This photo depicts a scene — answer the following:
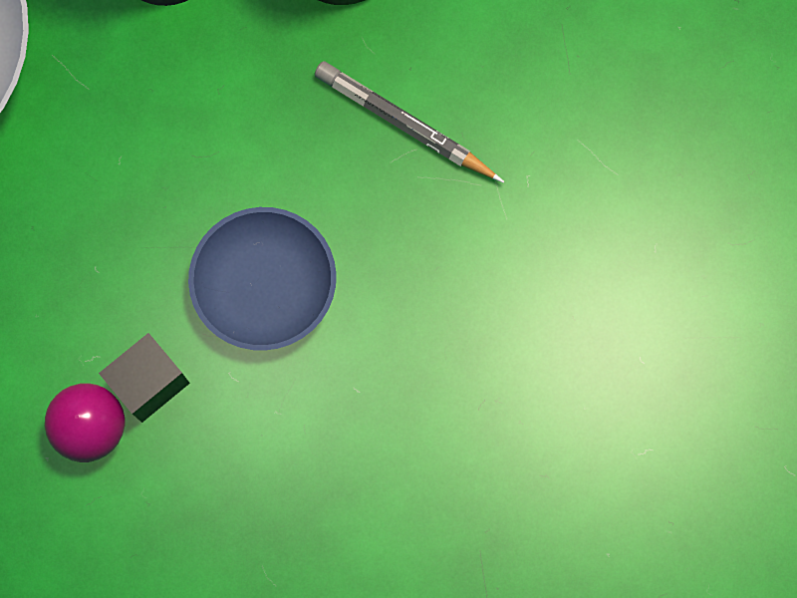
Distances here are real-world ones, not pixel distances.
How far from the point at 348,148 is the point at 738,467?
28.6cm

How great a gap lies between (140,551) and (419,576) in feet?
0.501

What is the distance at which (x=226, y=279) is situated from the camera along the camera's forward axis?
839 millimetres

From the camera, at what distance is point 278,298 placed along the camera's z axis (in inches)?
32.92

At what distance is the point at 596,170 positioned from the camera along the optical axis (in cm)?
85.8

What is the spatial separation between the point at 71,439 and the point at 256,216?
6.34 inches

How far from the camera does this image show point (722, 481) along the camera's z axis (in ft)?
2.681

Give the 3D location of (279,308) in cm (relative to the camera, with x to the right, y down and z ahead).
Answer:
(-6.7, 0.5, 83.5)

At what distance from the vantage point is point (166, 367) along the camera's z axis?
2.618 feet

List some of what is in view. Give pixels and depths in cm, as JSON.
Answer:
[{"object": "bowl", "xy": [262, 278], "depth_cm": 83.9}, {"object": "block", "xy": [144, 378], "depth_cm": 79.6}]

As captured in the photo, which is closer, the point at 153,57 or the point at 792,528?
the point at 792,528

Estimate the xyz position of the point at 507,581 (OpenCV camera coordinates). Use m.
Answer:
(0.059, 0.153, 0.804)

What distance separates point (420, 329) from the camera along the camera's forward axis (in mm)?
837

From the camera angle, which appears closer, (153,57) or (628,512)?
(628,512)

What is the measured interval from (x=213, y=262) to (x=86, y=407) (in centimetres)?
11.2

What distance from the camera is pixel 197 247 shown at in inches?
32.58

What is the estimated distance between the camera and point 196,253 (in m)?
0.827
